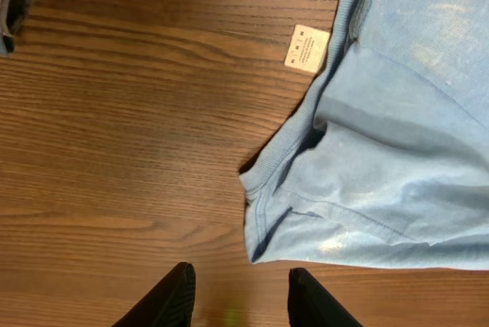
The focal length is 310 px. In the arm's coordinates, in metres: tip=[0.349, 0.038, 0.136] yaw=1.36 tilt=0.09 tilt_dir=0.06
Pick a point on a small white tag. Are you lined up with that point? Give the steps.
Small white tag: pixel (308, 46)
Spot straight below the gripper: (238, 111)
Offset right in the picture ≈ 0.046 m
Offset up in the picture ≈ 0.045 m
Picture right, in the arm's axes = (cos(yaw), sin(yaw)) = (cos(1.36), sin(1.36)) = (0.209, 0.978)
Picture up, in the arm's axes = (-sin(yaw), cos(yaw)) = (-0.978, 0.209)
Move = offset right × picture right + offset up × picture up = 0.046 × (0.209, 0.978) + 0.045 × (-0.978, 0.209) = (-0.034, 0.054) m
Target = tip + move = (0.349, 0.038) + (-0.034, 0.054) = (0.315, 0.092) m
Distance to move = √((-0.034)² + 0.054²) = 0.064 m
Lined up (within 0.02 m)? 0.064 ≥ 0.02, so no
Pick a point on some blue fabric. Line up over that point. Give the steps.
Blue fabric: pixel (410, 193)
Spot straight below the gripper: (238, 111)
Offset right in the picture ≈ 0.148 m
Offset up in the picture ≈ -0.074 m
Picture right, in the arm's axes = (cos(yaw), sin(yaw)) = (cos(1.36), sin(1.36)) = (0.209, 0.978)
Picture up, in the arm's axes = (-sin(yaw), cos(yaw)) = (-0.978, 0.209)
Move = offset right × picture right + offset up × picture up = 0.148 × (0.209, 0.978) + (-0.074) × (-0.978, 0.209) = (0.103, 0.129) m
Target = tip + move = (0.349, 0.038) + (0.103, 0.129) = (0.452, 0.167) m
Distance to move = √(0.103² + 0.129²) = 0.165 m
Lined up already (within 0.02 m)? 0.165 ≥ 0.02, so no
